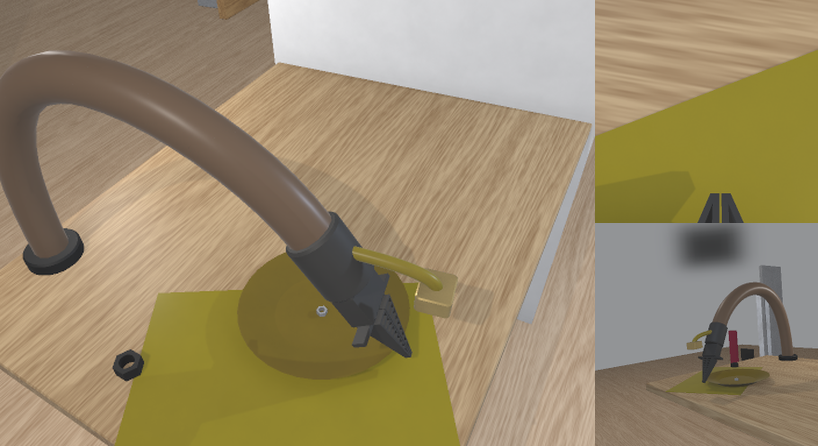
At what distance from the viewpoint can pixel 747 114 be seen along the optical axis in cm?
13.4

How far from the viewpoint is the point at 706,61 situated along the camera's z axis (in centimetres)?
13.9

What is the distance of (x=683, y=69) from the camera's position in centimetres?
14.0

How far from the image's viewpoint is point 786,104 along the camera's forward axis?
13.3cm

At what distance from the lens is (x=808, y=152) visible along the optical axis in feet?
0.427

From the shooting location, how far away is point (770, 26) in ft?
0.453

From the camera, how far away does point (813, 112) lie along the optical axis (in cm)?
13.1

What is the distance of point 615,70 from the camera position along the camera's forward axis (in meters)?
0.142

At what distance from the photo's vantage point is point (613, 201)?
13.5cm
